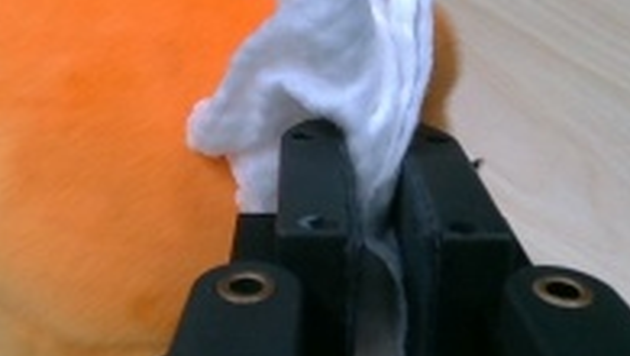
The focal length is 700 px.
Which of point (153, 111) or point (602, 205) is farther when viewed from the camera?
point (602, 205)

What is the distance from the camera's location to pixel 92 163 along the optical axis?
113 millimetres

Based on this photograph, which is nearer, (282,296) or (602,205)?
(282,296)

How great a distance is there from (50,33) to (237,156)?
0.133ft

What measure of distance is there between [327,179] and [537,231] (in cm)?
15.3

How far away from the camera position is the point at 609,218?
221 mm

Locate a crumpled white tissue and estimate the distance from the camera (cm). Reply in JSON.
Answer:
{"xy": [337, 59], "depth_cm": 10.1}

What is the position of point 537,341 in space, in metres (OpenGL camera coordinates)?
(0.019, -0.014, -0.062)

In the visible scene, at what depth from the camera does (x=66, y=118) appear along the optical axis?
11.4 cm

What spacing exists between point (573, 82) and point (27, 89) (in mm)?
203

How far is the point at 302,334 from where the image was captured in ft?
0.21

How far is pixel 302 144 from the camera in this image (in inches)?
3.74

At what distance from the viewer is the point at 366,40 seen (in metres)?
0.10

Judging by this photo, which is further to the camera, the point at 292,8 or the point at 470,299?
the point at 292,8

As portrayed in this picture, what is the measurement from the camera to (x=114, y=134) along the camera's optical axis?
0.12 metres

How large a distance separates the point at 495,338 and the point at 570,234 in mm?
158

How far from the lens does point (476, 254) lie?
7.6cm

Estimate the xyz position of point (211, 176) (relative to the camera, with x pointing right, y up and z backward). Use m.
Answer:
(-0.017, 0.000, -0.116)
